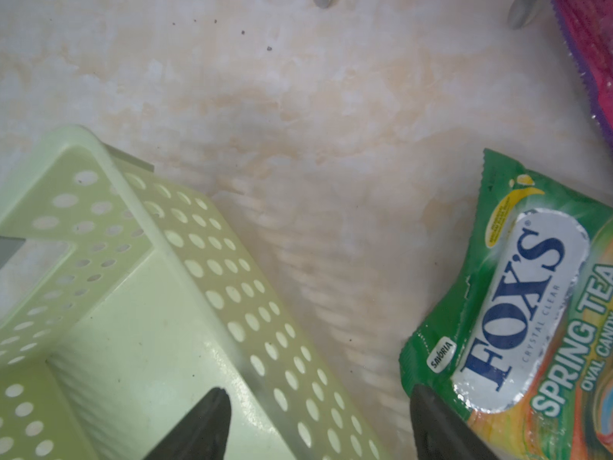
Looking down the gripper's axis, the fingertips are behind the green candy packet seen at (552, 347) by 33 millimeters.
Looking down the gripper's axis, the fingertips are behind the basket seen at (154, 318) by 84 millimeters.
Relative to the end effector, the basket falls on the left.
